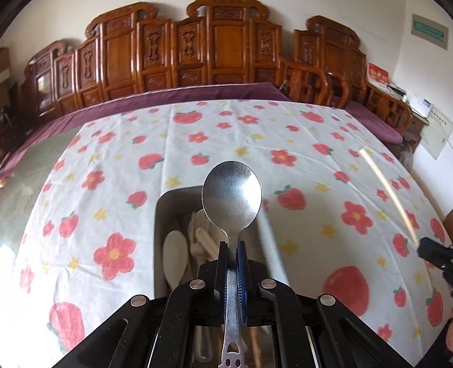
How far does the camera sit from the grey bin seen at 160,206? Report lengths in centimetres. ~21.2 cm
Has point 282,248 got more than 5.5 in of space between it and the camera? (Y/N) Y
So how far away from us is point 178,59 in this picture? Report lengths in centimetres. ~97.1 cm
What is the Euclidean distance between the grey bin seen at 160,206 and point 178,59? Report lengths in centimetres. ~113.0 cm
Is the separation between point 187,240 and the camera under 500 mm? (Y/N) Y
